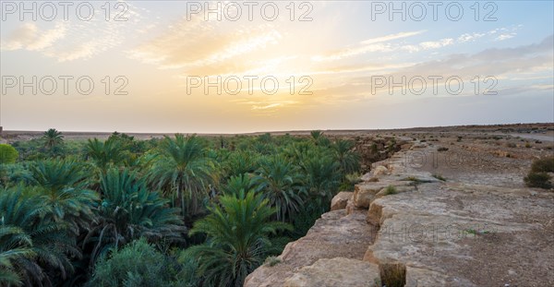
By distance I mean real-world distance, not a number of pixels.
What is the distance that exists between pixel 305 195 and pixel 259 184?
2.87 meters

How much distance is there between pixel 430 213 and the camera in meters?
8.12

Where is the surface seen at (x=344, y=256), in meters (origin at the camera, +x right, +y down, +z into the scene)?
(1.35, 2.23, 7.06)

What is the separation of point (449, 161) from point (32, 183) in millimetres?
19711

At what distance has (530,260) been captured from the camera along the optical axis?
18.2 feet

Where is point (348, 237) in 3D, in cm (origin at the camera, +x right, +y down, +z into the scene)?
(166, 218, 825)

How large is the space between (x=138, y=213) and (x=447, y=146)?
1001 inches

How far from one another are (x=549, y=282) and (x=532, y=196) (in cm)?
618

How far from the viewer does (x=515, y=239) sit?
6.46 metres

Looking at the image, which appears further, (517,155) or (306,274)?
(517,155)

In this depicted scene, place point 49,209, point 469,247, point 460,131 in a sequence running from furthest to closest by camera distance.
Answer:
point 460,131, point 49,209, point 469,247

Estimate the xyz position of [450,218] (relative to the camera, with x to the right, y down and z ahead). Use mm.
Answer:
(3769, 1628, 7750)

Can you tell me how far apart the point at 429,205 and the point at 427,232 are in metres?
2.36

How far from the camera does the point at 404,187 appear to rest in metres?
11.0

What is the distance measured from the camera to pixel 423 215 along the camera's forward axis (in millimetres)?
7926

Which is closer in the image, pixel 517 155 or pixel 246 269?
pixel 246 269

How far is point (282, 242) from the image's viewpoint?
1377cm

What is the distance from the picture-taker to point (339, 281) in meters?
4.88

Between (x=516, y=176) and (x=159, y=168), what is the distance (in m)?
15.2

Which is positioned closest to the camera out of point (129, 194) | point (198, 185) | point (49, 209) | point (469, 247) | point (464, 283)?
point (464, 283)

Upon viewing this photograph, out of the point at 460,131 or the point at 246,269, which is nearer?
the point at 246,269

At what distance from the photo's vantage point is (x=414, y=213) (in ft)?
26.5

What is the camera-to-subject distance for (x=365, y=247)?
7.54m
